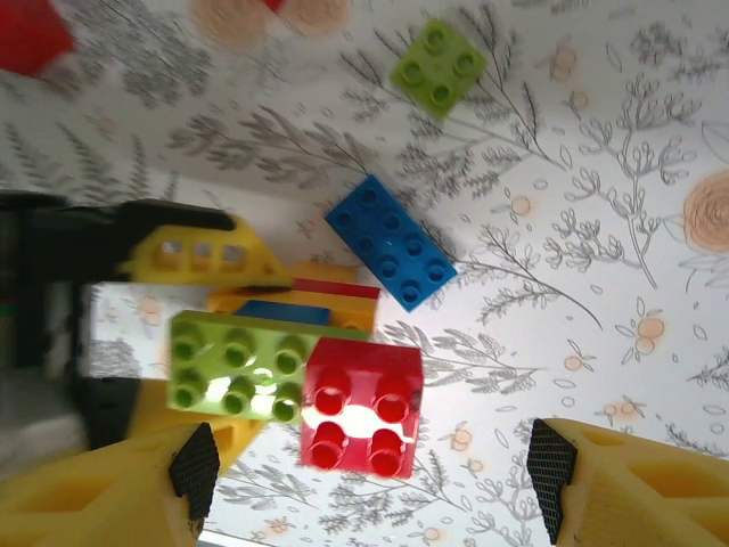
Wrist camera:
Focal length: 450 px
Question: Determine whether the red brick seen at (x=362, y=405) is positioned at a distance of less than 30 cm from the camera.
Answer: yes

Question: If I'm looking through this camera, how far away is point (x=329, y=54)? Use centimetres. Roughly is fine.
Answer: around 22 cm

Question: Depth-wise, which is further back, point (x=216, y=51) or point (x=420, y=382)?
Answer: point (x=216, y=51)

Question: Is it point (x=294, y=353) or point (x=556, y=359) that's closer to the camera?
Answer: point (x=294, y=353)

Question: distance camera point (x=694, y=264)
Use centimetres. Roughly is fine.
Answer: around 22 cm

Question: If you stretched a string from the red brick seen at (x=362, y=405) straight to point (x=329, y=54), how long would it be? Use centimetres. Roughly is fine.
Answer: around 17 cm

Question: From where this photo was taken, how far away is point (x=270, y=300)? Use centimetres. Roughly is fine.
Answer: around 17 cm

